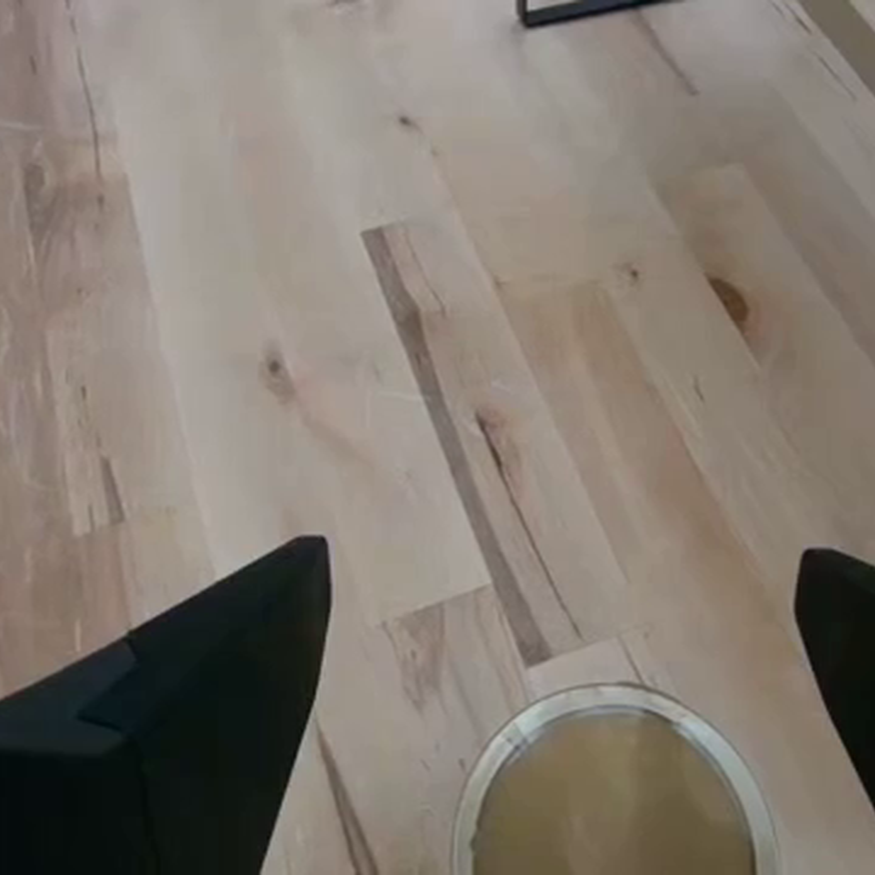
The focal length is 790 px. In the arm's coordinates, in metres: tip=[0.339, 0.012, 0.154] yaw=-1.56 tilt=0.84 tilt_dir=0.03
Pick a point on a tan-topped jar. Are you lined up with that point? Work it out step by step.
Tan-topped jar: at (613, 786)
Spot straight below the gripper: (534, 737)
Error right in the image ≈ 0.011 m
Error up in the image ≈ -0.023 m
Image right, in the arm's axes = (cos(yaw), sin(yaw)) = (cos(-1.56), sin(-1.56)) = (0.011, -1.000)
Image up, in the arm's axes = (-sin(yaw), cos(yaw)) = (1.000, 0.011)
Move = error right × image right + error up × image up = 0.011 × (0.011, -1.000) + (-0.023) × (1.000, 0.011) = (-0.023, -0.011) m
Goal = tip + move = (0.339, 0.012) + (-0.023, -0.011) = (0.316, 0.001) m
Distance to move = √((-0.023)² + (-0.011)²) = 0.025 m
Lined up (within 0.02 m)? 0.025 ≥ 0.02, so no
